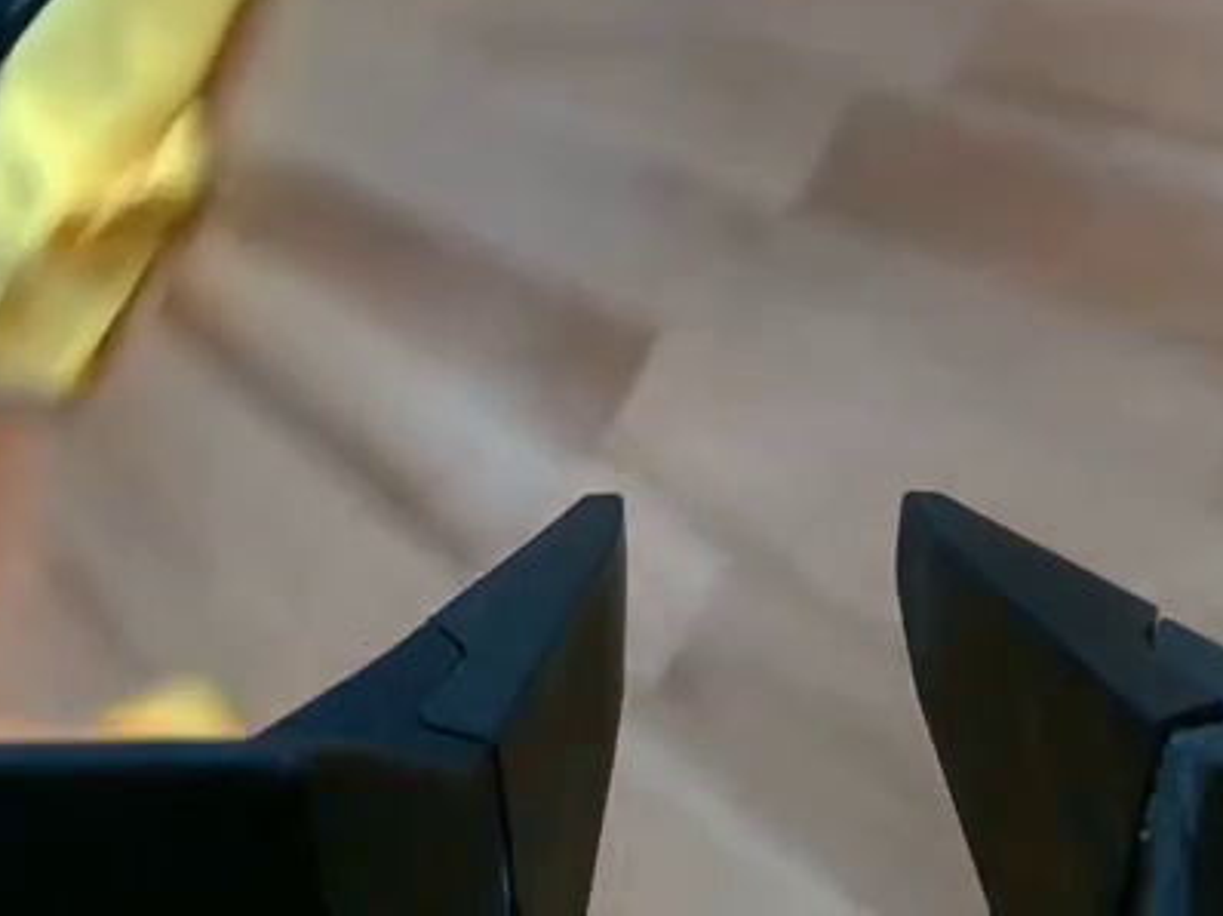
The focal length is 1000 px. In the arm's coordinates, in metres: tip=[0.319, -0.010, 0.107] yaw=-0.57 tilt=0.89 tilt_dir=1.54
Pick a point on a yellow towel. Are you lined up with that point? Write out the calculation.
Yellow towel: at (87, 152)
Where the gripper would land if lowered vertically: (1046, 635)
Error right in the image ≈ -0.346 m
Error up in the image ≈ 0.208 m
Image right, in the arm's axes = (cos(yaw), sin(yaw)) = (cos(-0.57), sin(-0.57)) = (0.842, -0.540)
Image up, in the arm's axes = (-sin(yaw), cos(yaw)) = (0.540, 0.842)
Move = error right × image right + error up × image up = -0.346 × (0.842, -0.540) + 0.208 × (0.540, 0.842) = (-0.179, 0.362) m
Target = tip + move = (0.319, -0.010) + (-0.179, 0.362) = (0.140, 0.352) m
Distance to move = √((-0.179)² + 0.362²) = 0.404 m
Lined up (within 0.02 m)? 0.404 ≥ 0.02, so no
